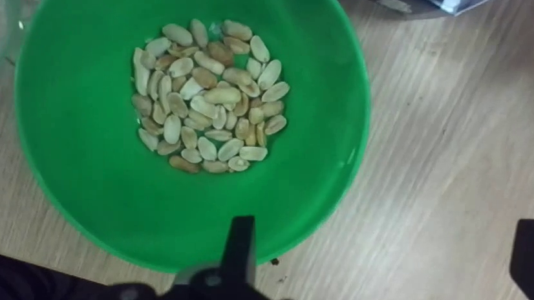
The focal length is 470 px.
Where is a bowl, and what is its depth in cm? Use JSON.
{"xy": [154, 212], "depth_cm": 25.6}
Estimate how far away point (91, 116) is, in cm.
24.5
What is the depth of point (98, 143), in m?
0.249
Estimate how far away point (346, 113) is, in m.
0.230
